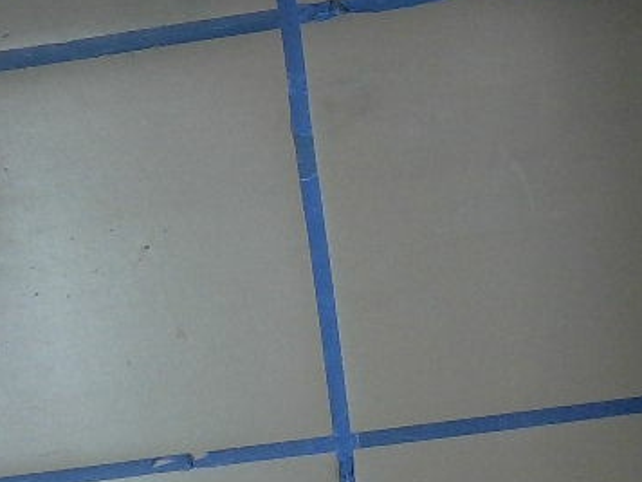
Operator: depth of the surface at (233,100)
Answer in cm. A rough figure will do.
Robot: Roughly 44 cm from the viewpoint.
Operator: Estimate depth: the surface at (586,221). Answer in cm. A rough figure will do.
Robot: 47 cm or so.
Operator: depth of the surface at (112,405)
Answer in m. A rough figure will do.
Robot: I'd estimate 0.48 m.
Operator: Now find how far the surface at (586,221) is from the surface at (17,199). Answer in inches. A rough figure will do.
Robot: Close to 12 in.
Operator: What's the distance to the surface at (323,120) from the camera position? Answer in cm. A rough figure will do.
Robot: Roughly 45 cm from the viewpoint.
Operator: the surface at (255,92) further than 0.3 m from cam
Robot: yes
